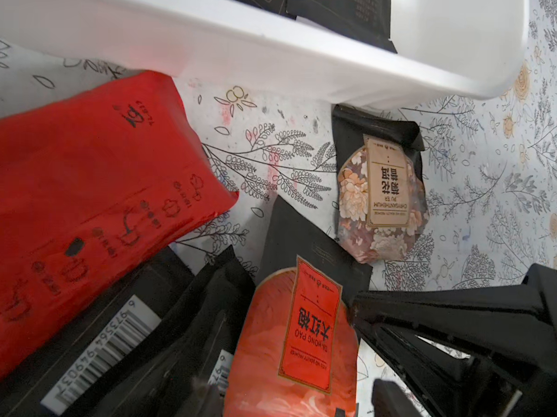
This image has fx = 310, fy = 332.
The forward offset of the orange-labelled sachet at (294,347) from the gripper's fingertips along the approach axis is 0.032 meters.
